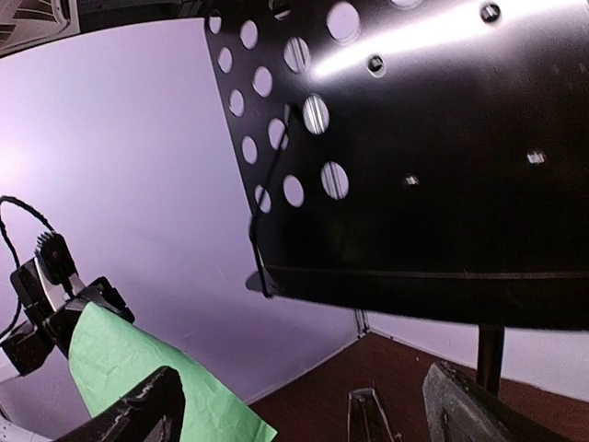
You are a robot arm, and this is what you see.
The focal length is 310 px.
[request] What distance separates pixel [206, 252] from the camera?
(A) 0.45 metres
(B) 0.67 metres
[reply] (B)
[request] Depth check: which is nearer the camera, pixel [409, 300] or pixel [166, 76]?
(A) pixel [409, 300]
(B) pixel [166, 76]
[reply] (A)
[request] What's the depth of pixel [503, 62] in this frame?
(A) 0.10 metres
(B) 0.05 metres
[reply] (A)
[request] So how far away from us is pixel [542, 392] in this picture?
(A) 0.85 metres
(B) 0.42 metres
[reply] (B)
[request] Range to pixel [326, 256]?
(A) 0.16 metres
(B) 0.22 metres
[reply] (B)
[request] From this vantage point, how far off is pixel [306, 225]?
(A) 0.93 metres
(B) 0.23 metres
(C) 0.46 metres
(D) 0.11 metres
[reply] (B)
